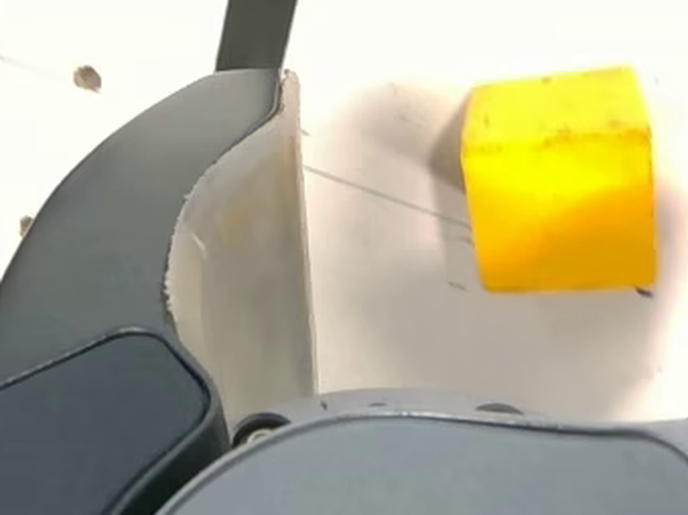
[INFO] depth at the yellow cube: 17.4cm
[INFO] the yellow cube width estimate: 4.0cm
